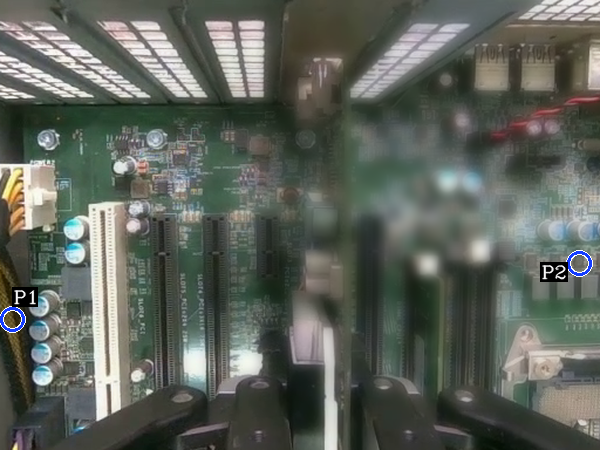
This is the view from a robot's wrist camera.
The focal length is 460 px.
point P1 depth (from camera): 0.169 m
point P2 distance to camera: 0.194 m
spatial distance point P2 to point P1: 0.226 m
